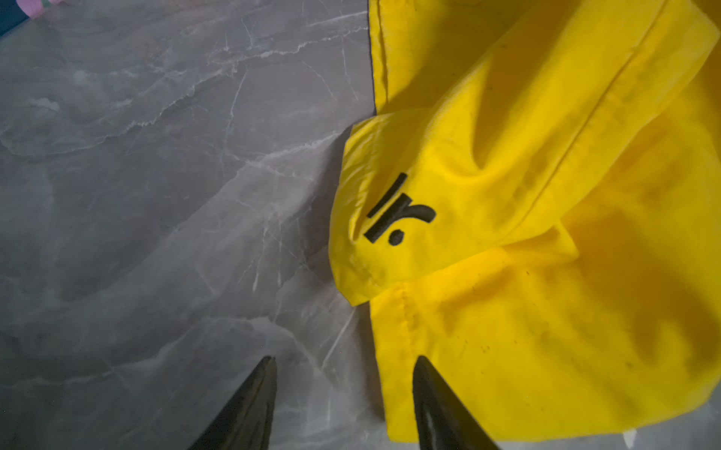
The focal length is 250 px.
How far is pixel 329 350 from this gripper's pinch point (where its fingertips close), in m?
0.064

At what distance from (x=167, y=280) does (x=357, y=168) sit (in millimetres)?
139

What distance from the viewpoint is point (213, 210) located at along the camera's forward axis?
0.175m

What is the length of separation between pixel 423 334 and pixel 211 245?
144 mm

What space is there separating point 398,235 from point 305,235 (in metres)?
0.079

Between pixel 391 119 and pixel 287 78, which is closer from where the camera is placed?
pixel 391 119

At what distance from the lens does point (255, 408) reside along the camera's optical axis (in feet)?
0.236

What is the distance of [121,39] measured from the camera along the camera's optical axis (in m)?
0.209

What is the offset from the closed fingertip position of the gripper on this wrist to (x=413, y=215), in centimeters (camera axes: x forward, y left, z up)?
(1.5, -3.0, 5.6)

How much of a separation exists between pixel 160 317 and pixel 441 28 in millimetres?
294

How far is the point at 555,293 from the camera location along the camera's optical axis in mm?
139

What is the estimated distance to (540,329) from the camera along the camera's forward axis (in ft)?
0.439

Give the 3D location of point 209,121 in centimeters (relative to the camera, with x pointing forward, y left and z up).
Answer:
(19.1, 10.4, 7.5)

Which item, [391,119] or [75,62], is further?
[75,62]

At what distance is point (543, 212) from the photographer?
0.114 metres

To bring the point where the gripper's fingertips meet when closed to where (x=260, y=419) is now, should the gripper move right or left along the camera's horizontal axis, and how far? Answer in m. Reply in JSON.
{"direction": "left", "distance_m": 0.025}

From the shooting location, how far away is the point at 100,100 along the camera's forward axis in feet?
0.639

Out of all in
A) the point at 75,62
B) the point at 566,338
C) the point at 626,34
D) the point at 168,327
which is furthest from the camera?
the point at 75,62

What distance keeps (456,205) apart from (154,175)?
0.657ft

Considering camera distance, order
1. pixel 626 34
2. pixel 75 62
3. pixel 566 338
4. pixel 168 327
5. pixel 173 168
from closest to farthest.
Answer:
1. pixel 626 34
2. pixel 566 338
3. pixel 168 327
4. pixel 173 168
5. pixel 75 62

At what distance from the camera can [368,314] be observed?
16.0 cm

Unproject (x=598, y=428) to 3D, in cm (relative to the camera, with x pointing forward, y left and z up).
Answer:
(11.5, -11.6, -8.6)

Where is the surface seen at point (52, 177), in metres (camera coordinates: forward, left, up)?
(0.179, 0.210, 0.034)

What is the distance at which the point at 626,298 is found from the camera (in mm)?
128

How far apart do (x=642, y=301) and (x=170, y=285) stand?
0.264 metres

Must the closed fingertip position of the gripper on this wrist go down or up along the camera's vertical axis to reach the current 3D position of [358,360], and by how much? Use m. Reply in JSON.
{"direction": "down", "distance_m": 0.025}

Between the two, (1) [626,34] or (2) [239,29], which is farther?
(2) [239,29]
